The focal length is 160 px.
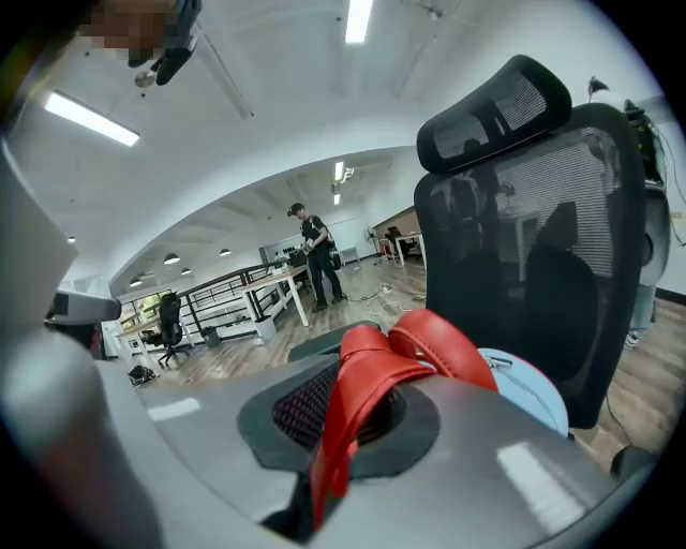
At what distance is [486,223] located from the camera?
25.4cm

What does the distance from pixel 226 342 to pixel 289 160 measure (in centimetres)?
292.3

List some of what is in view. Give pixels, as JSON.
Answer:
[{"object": "black backrest", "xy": [557, 246]}]

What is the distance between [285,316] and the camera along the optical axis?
106.19 inches

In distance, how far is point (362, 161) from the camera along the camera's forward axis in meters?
3.67

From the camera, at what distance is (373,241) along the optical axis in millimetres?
5506

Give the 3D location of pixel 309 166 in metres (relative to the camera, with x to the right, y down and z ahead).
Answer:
(-0.493, -1.568, 2.092)

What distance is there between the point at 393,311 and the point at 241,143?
326.6 cm

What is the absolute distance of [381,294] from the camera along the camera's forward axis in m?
2.49

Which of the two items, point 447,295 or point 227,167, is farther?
point 227,167

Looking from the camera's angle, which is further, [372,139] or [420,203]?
[372,139]

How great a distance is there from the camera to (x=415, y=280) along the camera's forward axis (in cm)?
260.3

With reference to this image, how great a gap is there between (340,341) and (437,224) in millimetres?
373

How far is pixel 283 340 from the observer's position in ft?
6.04

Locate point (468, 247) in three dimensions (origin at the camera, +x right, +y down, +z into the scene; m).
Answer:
(0.269, -0.058, 0.294)

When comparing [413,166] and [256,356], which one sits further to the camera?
[413,166]

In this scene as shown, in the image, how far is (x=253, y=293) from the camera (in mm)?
2358

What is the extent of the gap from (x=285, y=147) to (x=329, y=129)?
0.71 metres
